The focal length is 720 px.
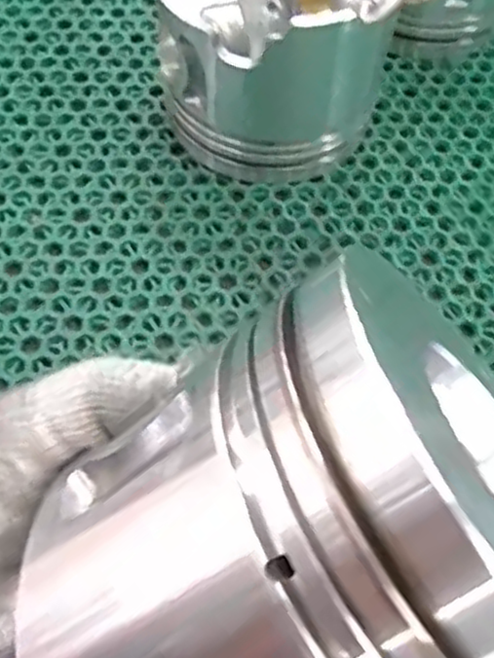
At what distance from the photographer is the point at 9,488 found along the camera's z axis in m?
0.167

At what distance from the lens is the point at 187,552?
156 millimetres

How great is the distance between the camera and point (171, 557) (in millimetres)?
156

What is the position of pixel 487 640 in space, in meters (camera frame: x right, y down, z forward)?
(0.044, 0.057, 0.129)

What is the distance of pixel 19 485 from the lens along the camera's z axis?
16.8 centimetres

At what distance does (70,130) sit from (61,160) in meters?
0.020

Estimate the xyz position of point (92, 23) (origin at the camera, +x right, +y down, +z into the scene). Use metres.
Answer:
(-0.090, -0.178, 0.427)

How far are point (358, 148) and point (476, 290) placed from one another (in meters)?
0.102

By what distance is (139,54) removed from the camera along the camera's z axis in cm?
41.6

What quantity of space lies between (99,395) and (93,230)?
0.693 feet

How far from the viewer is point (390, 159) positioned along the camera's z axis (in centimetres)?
38.7

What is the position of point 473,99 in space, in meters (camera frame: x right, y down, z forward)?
(0.130, -0.132, 0.411)

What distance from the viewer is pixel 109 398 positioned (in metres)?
0.165

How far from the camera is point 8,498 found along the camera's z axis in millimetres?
167

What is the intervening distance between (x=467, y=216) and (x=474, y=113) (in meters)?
0.074

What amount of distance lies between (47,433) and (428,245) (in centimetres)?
24.8

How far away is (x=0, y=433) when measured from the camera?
168mm
